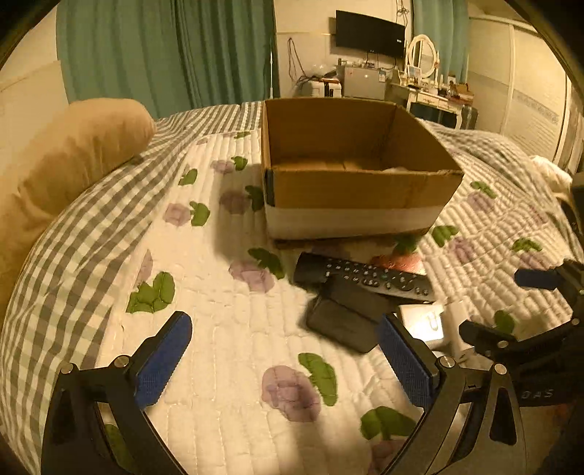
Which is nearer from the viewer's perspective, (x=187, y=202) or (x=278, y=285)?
(x=278, y=285)

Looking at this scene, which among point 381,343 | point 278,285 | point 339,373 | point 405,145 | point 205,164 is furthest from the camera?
point 205,164

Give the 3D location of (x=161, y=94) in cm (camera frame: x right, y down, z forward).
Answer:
(-93.7, -119.6, 122.8)

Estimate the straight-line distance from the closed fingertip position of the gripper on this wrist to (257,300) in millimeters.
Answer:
66

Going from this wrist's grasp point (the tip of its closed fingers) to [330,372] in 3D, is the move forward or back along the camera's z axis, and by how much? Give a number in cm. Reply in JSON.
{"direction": "forward", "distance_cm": 2.8}

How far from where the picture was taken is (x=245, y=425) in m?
0.102

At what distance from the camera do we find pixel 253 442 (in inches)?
3.68

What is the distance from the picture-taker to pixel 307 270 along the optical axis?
22.0 cm

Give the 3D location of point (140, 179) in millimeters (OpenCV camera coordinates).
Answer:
(-168, -83, 217)

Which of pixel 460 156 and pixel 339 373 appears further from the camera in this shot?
pixel 460 156

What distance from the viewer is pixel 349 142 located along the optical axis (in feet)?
1.104

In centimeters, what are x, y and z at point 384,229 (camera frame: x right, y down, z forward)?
(11.5, -2.4, 23.7)

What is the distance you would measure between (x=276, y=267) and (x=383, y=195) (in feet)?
0.424

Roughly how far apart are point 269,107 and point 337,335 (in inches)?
11.89

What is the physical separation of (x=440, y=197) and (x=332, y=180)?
13.9cm

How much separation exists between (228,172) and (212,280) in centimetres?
21.2

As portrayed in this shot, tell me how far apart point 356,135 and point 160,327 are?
0.374 meters

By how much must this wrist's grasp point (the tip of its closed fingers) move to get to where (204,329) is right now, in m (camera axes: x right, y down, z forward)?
(-0.056, 0.021, 0.015)

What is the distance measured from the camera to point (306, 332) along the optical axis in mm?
184

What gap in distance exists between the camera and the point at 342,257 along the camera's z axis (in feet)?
0.827

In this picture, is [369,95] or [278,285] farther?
[369,95]

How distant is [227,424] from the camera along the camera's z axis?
0.098 metres

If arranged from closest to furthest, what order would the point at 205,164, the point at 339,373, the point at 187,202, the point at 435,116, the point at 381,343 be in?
1. the point at 381,343
2. the point at 339,373
3. the point at 187,202
4. the point at 205,164
5. the point at 435,116

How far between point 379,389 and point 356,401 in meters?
0.024

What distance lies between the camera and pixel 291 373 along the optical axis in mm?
149

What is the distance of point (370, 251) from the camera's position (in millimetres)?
258

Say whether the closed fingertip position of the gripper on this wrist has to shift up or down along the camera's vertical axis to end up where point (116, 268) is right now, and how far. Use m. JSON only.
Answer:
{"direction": "up", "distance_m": 0.021}
